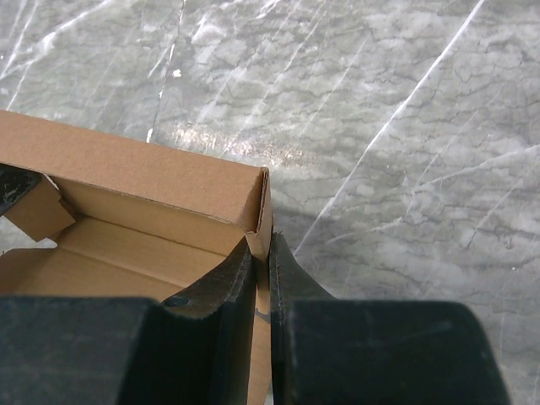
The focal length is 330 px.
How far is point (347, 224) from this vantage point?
200 millimetres

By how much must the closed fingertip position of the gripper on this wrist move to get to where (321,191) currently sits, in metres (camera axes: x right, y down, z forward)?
(0.033, -0.024, 0.055)

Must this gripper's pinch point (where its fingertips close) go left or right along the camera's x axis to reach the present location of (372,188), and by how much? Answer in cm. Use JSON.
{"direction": "right", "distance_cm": 6.3}

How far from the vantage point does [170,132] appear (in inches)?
9.10

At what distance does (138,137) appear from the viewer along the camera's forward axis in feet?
0.777

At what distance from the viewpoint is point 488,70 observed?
0.185 metres

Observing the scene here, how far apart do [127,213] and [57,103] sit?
0.149 metres

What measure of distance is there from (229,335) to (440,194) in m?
0.168

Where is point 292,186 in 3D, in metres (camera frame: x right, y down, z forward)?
(0.010, -0.009, 0.209)

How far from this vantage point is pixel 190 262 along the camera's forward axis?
0.178 metres

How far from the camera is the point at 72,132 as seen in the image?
4.73 inches

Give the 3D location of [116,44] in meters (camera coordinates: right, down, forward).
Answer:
(-0.119, -0.117, 0.245)

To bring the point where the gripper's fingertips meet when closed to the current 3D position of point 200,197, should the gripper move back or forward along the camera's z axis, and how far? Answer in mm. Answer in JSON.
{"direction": "back", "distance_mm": 43}

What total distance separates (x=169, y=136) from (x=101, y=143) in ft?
0.385

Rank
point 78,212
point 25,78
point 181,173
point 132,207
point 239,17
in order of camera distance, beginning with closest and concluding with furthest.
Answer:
point 181,173, point 132,207, point 78,212, point 239,17, point 25,78

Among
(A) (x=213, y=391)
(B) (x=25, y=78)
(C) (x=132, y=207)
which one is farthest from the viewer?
(B) (x=25, y=78)

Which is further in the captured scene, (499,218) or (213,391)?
(499,218)

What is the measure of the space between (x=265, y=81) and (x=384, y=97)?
0.248ft

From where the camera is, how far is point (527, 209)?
0.177m

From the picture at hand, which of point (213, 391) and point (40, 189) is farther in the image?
point (40, 189)

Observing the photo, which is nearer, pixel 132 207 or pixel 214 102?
pixel 132 207

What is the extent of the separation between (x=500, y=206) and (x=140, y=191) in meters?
0.183

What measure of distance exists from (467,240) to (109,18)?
28.9cm

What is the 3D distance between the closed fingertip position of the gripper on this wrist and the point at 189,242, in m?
0.050

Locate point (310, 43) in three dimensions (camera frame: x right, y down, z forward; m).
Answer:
(0.022, -0.100, 0.210)

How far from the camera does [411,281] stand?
19.0cm

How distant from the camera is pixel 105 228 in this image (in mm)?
189
